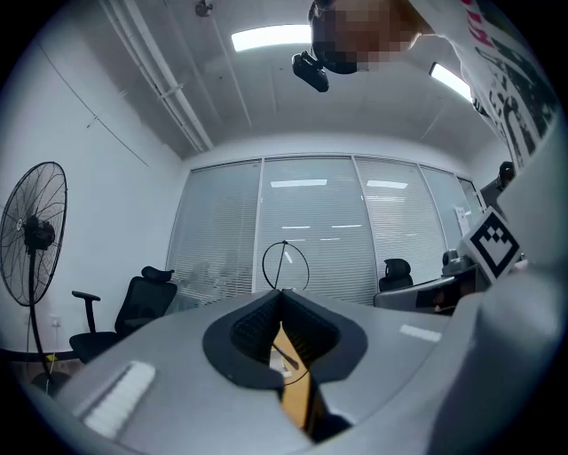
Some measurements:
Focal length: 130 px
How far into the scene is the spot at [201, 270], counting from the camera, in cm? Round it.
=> The camera is 119 cm from the spot at [201, 270].
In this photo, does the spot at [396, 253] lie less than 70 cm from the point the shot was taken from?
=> No
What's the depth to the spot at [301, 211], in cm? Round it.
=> The spot at [301, 211] sits about 129 cm away.
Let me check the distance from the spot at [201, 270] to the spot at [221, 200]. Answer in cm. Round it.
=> That's roughly 78 cm.
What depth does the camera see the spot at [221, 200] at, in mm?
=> About 1421 mm from the camera.
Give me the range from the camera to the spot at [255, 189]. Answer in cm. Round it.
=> That's 142 cm.
